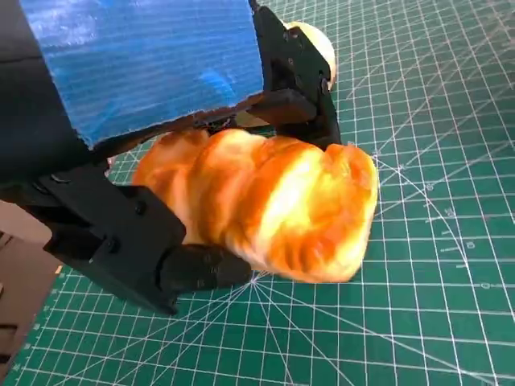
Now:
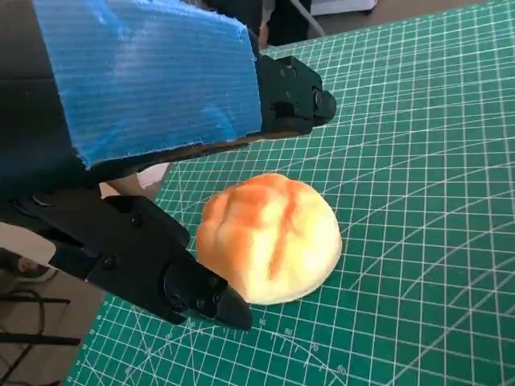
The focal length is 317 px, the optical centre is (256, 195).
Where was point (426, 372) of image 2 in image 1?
[418, 124]
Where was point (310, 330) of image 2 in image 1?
hidden
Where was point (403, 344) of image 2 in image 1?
[397, 114]
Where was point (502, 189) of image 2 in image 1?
[451, 18]
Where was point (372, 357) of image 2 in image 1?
[374, 128]
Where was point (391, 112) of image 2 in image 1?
out of view
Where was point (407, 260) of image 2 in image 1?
[389, 71]
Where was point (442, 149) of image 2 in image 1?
[402, 8]
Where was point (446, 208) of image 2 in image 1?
[412, 37]
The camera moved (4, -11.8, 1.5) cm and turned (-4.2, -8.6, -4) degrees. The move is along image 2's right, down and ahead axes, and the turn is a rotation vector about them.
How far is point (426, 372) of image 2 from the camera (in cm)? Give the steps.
Same point in image 1: (418, 124)
Lens distortion: small
Without the rotation = (418, 124) rotated by (4.2, 8.6, 4) degrees = (494, 106)
Disparity in y = 106 - 372 = -266 px
Pixels from centre = 106 - 195 = -89 px
Depth = (focal length * move down - pixels from centre * move ahead) / disparity = (317 * (-11.8) - (-89) * 1.5) / (-266) = (-3740.6 - (-133.5)) / (-266) = -3607.1 / (-266) = 13.6 cm
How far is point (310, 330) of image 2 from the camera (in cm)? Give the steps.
Same point in image 1: hidden, so can't triangulate
Depth by eye ≈ 16.1 cm
